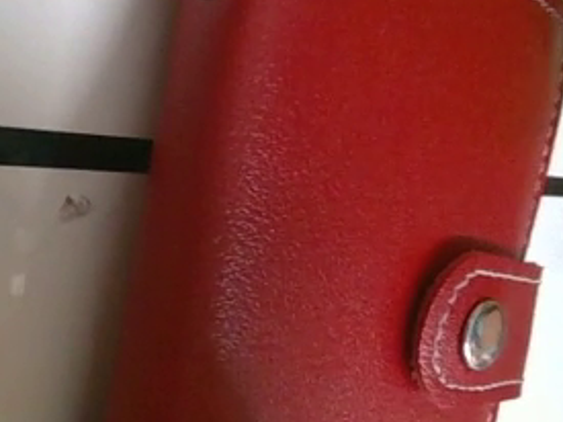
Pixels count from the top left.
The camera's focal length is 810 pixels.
Prompt: Along the viewing direction, how far away is pixel x=52, y=320, in metres? Leave out the unit.
Response: 0.087

Prompt: Is pixel x=105, y=244 more distant from the camera than 0.039m?
Response: Yes

Prompt: What's the as-the-crow-flies distance from pixel x=326, y=306 to pixel x=84, y=152, in metres? Leave out the unit.
Response: 0.034

Prompt: For this image, determine the depth of pixel x=156, y=130. [metres] Leave out the unit.
Response: 0.089

Prompt: Given 0.05m, is pixel x=84, y=152 nearer the camera than that?
Response: No

